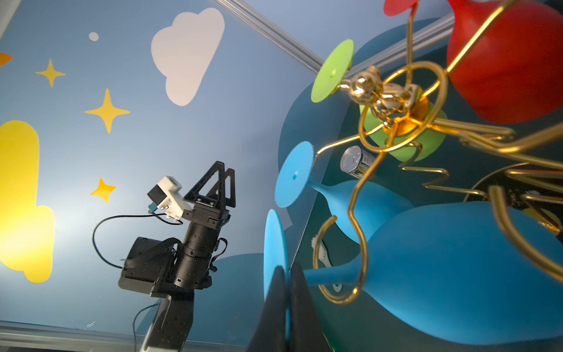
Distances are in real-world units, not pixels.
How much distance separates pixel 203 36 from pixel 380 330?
837mm

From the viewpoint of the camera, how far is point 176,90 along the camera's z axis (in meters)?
0.61

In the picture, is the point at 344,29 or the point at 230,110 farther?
the point at 230,110

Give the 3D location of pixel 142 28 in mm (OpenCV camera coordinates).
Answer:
(-409, -358, 572)

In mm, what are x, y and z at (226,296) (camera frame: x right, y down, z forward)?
(-202, 450, 705)

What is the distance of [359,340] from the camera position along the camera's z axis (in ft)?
1.32

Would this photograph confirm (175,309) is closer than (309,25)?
Yes

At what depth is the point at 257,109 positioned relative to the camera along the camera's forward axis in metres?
0.70

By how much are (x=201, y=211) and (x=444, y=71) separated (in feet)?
1.08

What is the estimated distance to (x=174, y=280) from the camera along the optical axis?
33.1cm

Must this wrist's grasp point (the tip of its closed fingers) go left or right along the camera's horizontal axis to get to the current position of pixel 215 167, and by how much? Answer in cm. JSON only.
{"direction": "left", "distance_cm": 11.4}

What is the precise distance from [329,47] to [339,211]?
1.968 ft

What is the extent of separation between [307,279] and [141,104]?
680mm

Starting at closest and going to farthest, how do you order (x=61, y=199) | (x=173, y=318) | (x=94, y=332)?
(x=173, y=318) → (x=61, y=199) → (x=94, y=332)

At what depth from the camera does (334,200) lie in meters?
0.23

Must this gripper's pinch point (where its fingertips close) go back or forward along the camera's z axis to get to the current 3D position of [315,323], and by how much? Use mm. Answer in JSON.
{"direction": "back", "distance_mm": 32}

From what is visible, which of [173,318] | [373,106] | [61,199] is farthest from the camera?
[61,199]

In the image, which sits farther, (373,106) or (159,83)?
(159,83)

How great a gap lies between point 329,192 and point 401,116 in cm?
12.4

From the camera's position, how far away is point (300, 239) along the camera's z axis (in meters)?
0.79

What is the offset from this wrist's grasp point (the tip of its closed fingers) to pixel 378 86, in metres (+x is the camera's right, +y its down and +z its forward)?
(0.063, -0.095, 0.034)

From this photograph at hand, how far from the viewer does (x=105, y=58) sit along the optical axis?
547 mm

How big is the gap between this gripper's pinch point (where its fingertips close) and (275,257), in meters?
0.009

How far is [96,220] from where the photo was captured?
1.843 feet

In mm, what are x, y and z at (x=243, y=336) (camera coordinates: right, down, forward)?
(-148, 609, 732)

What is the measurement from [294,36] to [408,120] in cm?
66.2

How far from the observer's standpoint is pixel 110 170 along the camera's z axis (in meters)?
0.57
